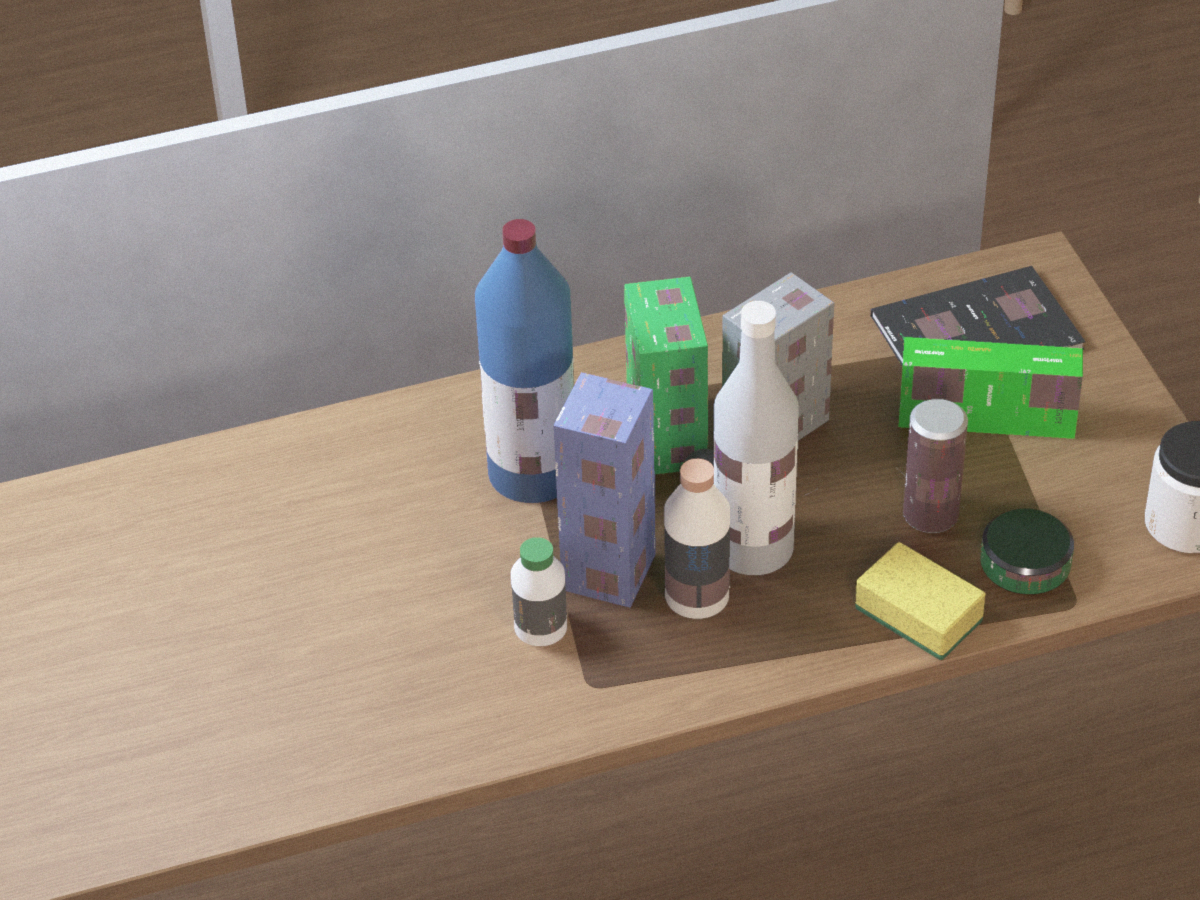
The distance from the bottle at x=539, y=594 to the point at x=618, y=552 is 0.09 m.
Measured from the camera, the farther of the bottle at x=539, y=594 and the point at x=911, y=155 is the point at x=911, y=155.
The distance between the camera and the point at x=526, y=427 comes out to 2.67 m.
